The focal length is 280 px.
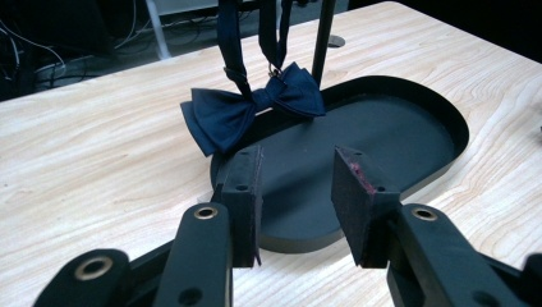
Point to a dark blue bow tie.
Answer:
[252,109]

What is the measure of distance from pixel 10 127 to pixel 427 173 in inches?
19.05

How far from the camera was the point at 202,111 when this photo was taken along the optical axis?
20.6 cm

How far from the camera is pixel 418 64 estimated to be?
44.7cm

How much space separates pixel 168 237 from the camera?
0.245 metres

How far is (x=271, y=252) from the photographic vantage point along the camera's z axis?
239mm

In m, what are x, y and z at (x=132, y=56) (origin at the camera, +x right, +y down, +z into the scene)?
(-0.811, -0.566, 1.609)

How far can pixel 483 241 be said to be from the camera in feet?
0.819

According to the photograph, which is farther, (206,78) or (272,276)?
(206,78)

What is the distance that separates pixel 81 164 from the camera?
0.297m

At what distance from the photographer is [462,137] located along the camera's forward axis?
1.019 ft

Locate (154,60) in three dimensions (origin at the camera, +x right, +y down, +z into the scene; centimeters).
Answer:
(-67.4, -53.5, 158.6)

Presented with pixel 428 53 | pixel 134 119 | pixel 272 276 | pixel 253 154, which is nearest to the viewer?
pixel 253 154

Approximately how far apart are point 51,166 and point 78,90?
13.9 centimetres

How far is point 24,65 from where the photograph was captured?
4.439 feet

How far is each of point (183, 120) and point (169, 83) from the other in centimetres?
8.7

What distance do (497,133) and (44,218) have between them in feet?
1.668

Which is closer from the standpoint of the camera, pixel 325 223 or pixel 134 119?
pixel 325 223
